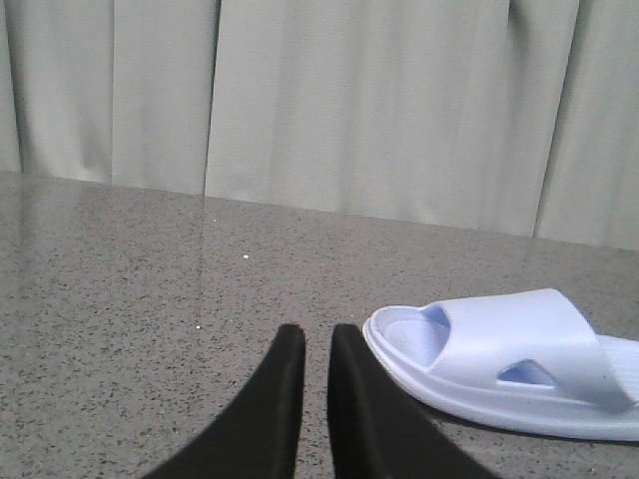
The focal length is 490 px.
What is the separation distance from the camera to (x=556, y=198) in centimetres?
64.0

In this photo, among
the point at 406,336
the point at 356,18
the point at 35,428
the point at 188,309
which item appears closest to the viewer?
the point at 35,428

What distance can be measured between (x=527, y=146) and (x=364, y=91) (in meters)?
0.216

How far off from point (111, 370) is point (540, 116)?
0.554 m

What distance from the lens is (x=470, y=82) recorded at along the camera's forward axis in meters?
0.602

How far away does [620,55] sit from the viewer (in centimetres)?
58.9

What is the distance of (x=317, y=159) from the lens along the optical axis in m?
0.631

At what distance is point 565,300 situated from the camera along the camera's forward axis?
30.6 cm

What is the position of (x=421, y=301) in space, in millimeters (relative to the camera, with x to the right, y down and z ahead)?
(86, 70, 419)

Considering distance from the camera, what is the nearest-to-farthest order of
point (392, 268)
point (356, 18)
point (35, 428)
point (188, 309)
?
1. point (35, 428)
2. point (188, 309)
3. point (392, 268)
4. point (356, 18)

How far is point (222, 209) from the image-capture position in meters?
0.599

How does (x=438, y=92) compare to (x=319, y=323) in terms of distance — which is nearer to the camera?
(x=319, y=323)

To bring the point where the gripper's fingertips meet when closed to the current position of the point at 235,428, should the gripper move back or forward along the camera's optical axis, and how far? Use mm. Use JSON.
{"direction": "back", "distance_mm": 45}

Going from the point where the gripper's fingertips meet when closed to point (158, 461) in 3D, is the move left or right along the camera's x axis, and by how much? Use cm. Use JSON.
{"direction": "left", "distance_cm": 7.2}

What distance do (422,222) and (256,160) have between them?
0.765 ft

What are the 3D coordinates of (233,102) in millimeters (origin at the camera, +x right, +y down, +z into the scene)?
(-106, -144, 604)

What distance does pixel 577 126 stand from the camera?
612 millimetres

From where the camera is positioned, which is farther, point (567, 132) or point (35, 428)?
point (567, 132)

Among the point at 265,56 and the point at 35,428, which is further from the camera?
the point at 265,56

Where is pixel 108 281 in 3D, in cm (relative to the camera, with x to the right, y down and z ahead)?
(-16.4, 4.8, 38.3)

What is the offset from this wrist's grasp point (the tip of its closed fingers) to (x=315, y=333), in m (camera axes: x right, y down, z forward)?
(-0.003, 0.047, 0.230)

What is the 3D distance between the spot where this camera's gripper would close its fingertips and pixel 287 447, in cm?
4.9

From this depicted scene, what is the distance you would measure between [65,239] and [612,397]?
440mm

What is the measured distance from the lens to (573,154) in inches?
24.50

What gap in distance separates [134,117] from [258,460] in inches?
24.08

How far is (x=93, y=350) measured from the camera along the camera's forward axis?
29.7 centimetres
